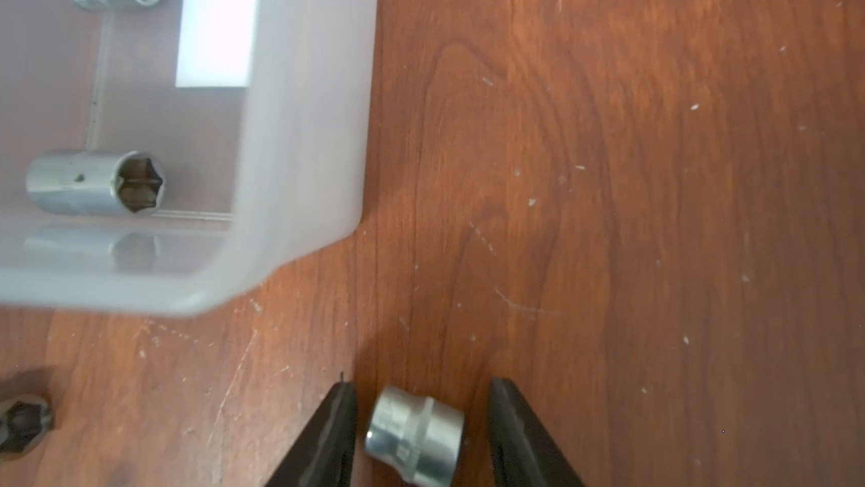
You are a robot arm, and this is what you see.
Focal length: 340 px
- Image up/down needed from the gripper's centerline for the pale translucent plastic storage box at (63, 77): Up
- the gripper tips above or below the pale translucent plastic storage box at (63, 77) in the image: Below
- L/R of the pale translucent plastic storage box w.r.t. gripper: Left
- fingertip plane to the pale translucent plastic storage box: 47mm
